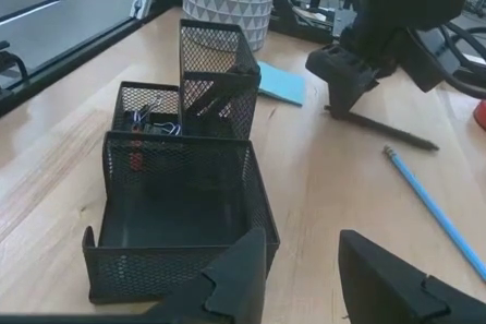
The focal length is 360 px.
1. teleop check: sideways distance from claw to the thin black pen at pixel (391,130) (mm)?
Right 136 millimetres
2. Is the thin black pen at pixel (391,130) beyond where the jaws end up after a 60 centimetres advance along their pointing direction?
No
